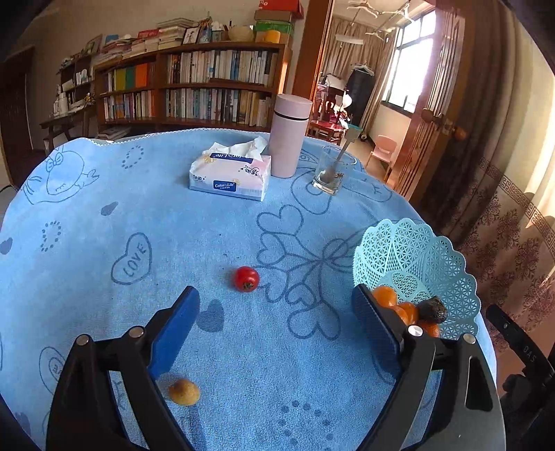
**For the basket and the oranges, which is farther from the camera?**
the basket

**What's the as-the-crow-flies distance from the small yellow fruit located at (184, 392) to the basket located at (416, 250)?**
0.345 m

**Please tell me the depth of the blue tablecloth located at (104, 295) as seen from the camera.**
0.180 m

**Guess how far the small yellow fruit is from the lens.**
0.126 m

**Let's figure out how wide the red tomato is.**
0.029 m

